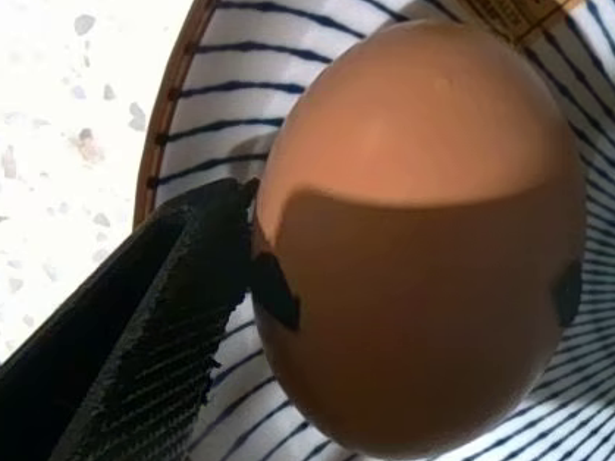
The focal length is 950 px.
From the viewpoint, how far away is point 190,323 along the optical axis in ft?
0.36

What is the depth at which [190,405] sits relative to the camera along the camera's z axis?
0.11m

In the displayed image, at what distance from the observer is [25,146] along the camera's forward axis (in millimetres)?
164

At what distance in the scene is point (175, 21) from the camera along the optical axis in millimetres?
150

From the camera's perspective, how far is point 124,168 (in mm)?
162

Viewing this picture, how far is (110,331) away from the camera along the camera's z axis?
0.339 feet

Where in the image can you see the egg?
(419, 242)

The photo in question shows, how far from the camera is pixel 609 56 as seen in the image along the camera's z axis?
0.434 ft

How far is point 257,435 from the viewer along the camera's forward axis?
0.15 m
